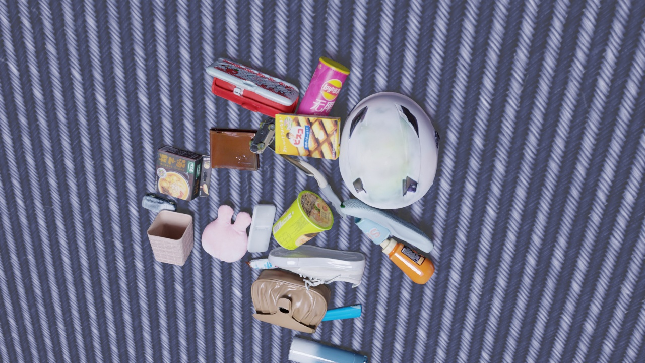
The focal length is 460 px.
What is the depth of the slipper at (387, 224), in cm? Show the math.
Edges: (341, 205), (431, 250)
Real span across the view ≈ 23.7 cm
Apparent span = √((431 - 341)² + (250 - 205)²) = 101 px
Depth = focal length × real span / apparent span = 460 × 23.7 / 101 = 107.9 cm
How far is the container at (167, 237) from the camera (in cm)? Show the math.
Edges: (170, 211), (170, 264)
Real span across the view ≈ 13.5 cm
Apparent span = 264 - 211 = 53 px
Depth = focal length × real span / apparent span = 460 × 13.5 / 53 = 117.2 cm
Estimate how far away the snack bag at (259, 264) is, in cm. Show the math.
Edges: (246, 262), (276, 267)
Real span across the view ≈ 7.9 cm
Apparent span = √((276 - 246)² + (267 - 262)²) = 30 px
Depth = focal length × real span / apparent span = 460 × 7.9 / 30 = 121.1 cm
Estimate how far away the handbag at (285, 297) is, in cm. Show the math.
Edges: (251, 287), (327, 309)
Real span across the view ≈ 20.5 cm
Apparent span = √((327 - 251)² + (309 - 287)²) = 79 px
Depth = focal length × real span / apparent span = 460 × 20.5 / 79 = 119.4 cm
